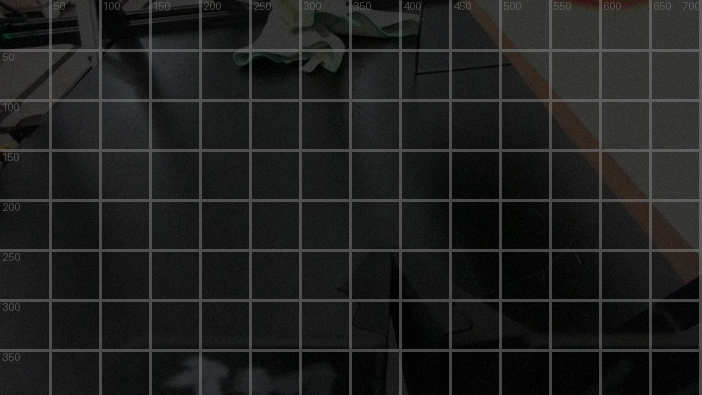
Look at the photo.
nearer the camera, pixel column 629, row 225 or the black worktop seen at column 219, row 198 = pixel column 629, row 225
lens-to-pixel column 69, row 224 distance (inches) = 13.1
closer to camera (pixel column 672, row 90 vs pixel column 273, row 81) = pixel column 672, row 90
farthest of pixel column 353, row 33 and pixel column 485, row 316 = pixel column 353, row 33
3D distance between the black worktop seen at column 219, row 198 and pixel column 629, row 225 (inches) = 14.1
